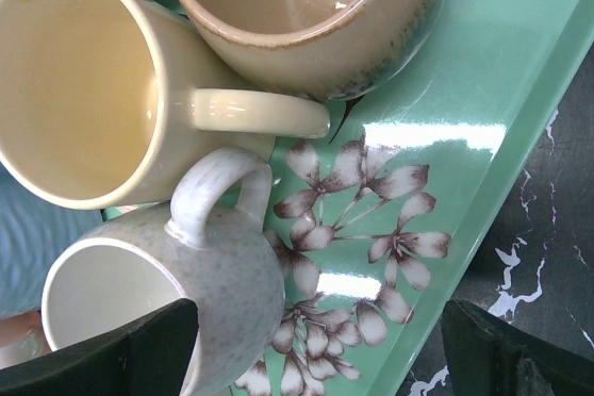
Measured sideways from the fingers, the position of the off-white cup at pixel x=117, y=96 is 0.102 metres to the left.
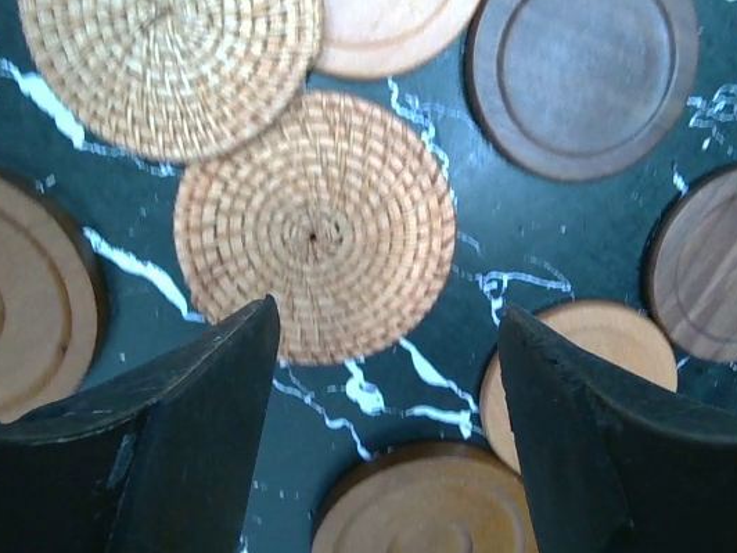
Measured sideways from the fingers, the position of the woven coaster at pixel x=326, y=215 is 0.023 metres to the left.
